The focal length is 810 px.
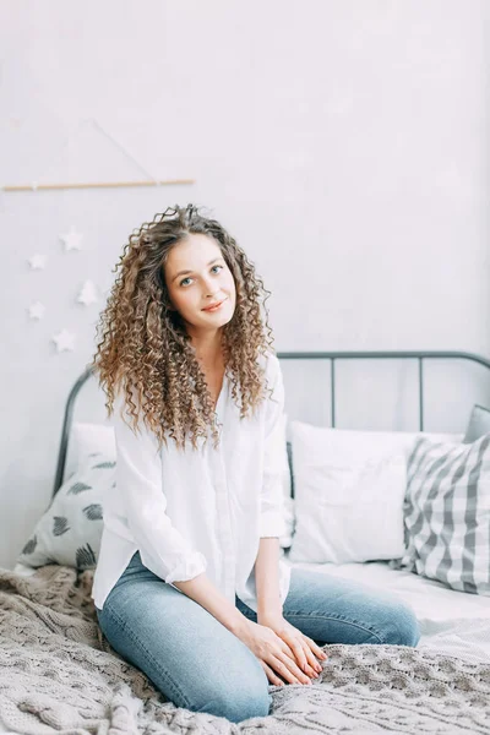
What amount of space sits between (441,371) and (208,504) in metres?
1.09

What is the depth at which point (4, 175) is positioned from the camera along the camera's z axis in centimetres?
264

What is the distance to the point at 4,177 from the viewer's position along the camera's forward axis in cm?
264

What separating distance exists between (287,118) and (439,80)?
0.46 meters

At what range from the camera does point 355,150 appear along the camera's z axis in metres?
2.46

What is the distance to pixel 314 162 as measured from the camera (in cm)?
248

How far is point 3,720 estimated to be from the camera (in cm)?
116

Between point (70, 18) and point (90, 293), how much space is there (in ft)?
2.89

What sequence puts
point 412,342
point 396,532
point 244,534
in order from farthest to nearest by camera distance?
point 412,342
point 396,532
point 244,534

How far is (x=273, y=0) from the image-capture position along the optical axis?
2.47 metres

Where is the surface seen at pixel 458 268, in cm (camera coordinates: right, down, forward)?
(64, -29, 241)

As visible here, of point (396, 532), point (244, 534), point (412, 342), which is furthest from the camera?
point (412, 342)

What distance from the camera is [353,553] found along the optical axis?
209 centimetres

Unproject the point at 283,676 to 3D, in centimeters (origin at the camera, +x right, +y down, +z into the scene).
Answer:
(7, 54, 142)

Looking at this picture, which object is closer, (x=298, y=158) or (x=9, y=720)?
(x=9, y=720)

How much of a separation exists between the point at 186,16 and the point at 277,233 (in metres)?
0.73

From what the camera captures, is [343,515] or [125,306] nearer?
[125,306]

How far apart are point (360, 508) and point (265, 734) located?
975mm

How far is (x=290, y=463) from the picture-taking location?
2.32 metres

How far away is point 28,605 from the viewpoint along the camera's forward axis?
1660 millimetres

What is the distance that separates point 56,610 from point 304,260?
128 cm

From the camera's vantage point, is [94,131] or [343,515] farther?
[94,131]

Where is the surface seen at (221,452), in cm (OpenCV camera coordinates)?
(-5, 17, 164)
